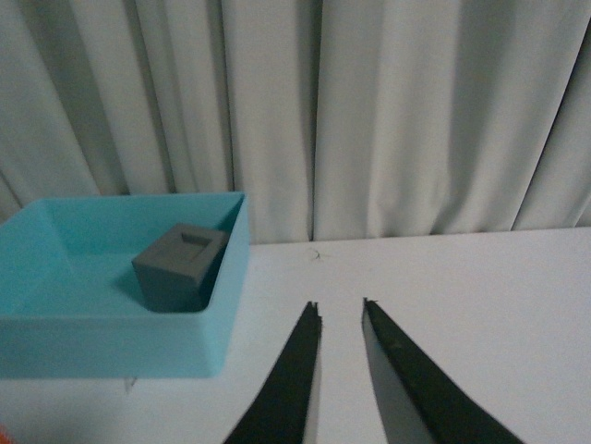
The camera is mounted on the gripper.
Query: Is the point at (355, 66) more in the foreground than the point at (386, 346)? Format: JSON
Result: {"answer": false}
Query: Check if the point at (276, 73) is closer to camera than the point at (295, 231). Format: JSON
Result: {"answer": true}
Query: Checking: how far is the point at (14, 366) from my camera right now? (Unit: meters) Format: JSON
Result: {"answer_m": 0.388}
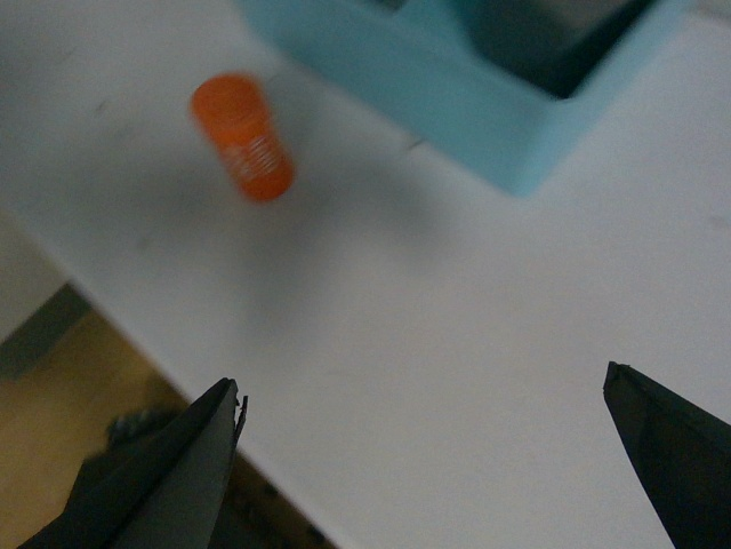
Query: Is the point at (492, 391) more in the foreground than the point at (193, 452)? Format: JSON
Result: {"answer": false}
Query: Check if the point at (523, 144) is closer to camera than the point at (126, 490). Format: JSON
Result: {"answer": false}
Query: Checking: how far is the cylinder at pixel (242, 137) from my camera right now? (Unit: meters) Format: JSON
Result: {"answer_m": 0.283}
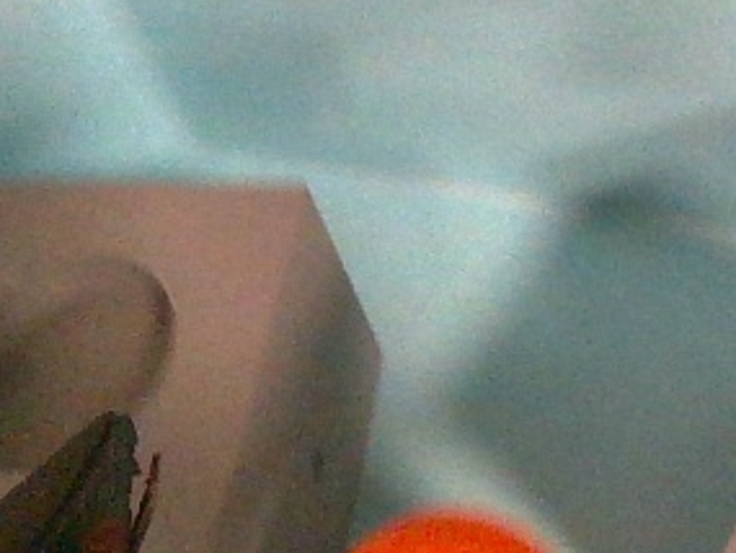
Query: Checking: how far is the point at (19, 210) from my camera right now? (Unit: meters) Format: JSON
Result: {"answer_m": 0.245}
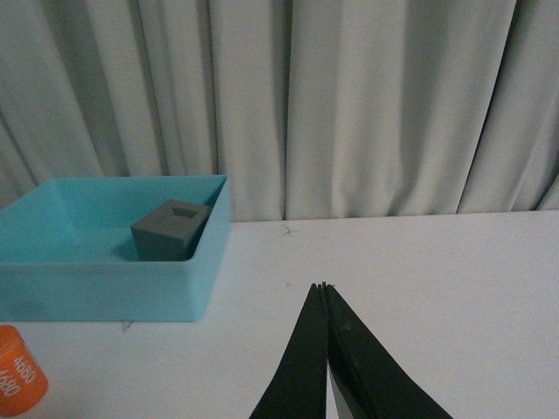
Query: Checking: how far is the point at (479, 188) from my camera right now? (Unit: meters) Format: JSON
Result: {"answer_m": 0.632}
